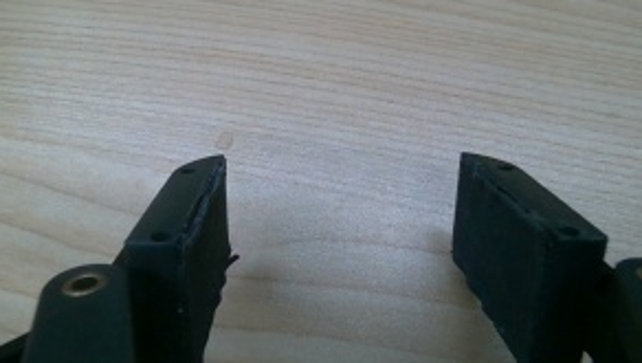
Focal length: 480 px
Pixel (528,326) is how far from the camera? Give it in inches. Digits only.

2.9

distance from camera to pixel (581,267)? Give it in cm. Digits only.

6.8

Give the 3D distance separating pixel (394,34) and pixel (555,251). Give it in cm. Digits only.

9.7

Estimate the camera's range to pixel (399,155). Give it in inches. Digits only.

5.0

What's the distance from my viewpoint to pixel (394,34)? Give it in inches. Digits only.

5.8

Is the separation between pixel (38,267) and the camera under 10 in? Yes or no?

Yes.

